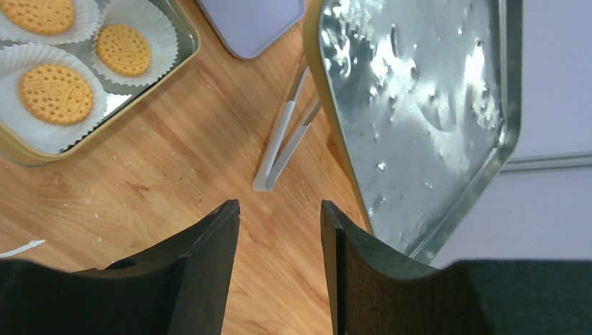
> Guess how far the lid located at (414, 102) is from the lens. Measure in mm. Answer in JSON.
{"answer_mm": 178}
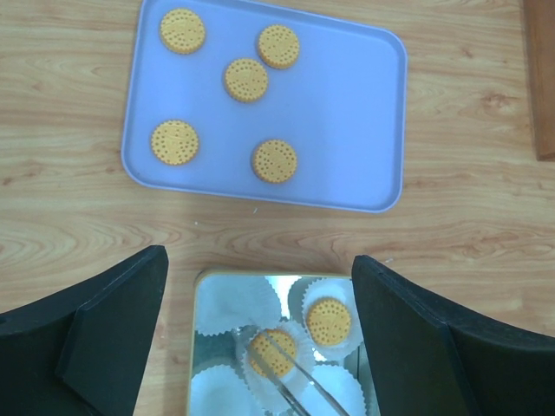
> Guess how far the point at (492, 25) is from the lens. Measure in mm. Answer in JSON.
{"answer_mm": 505}
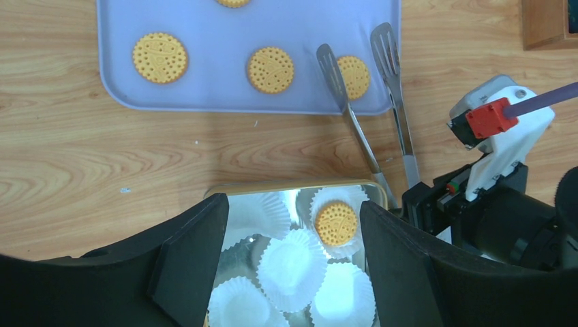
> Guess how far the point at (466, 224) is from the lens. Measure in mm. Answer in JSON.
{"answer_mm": 221}
